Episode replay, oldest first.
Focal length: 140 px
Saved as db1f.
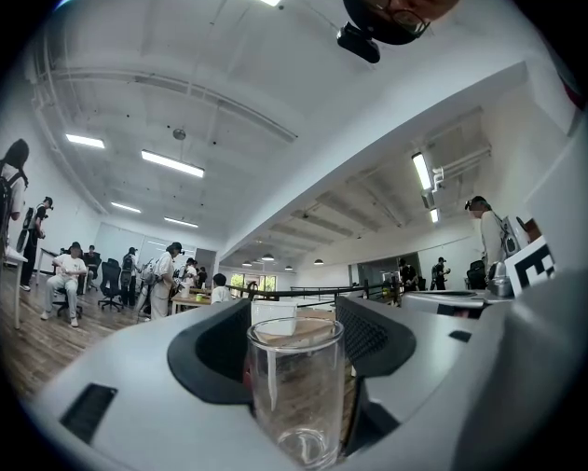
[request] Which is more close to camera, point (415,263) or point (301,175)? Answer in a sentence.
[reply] It looks like point (301,175) is nearer.
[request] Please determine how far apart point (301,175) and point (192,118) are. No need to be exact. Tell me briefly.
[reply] Straight line: 8 feet.
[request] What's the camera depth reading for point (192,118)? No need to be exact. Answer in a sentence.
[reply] The camera is 6 feet from point (192,118).
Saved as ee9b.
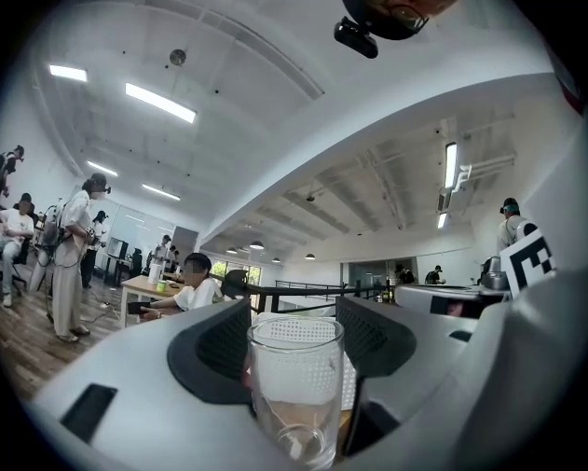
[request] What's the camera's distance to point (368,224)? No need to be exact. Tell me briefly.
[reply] About 19 feet.
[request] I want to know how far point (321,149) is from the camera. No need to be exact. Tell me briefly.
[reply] Roughly 4 feet from the viewpoint.
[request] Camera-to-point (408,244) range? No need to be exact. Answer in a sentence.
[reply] The depth is 17 feet.
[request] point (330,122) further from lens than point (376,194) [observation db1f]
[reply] No
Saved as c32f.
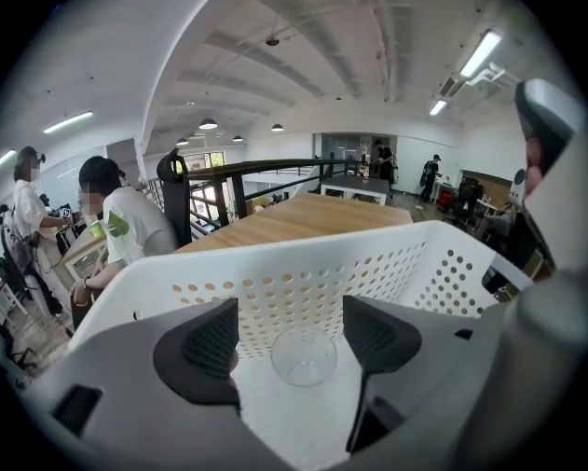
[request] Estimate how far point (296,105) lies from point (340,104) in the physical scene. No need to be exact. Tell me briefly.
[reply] Close to 7 feet.
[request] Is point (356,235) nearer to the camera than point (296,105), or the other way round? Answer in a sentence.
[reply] Point (356,235) is closer to the camera.
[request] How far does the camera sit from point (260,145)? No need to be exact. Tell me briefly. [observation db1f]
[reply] 9 feet from the camera.
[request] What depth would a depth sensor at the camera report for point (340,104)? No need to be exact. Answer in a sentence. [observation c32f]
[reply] I'd estimate 14 feet.
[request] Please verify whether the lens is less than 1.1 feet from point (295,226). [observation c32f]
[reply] No
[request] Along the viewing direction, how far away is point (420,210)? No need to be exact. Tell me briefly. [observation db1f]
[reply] Estimated at 14 feet.
